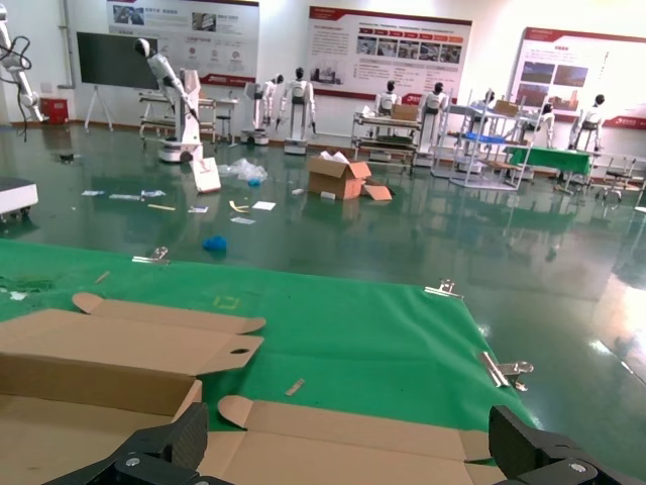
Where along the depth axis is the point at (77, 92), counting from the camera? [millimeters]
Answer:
Close to 6270 millimeters.
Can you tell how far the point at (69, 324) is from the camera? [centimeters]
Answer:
It's about 53.4 centimeters away.
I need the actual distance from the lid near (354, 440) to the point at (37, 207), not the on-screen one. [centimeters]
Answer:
That's roughly 366.8 centimeters.
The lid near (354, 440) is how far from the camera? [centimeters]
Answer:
Around 42.2 centimeters.
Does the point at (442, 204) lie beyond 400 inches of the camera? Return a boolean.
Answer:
false
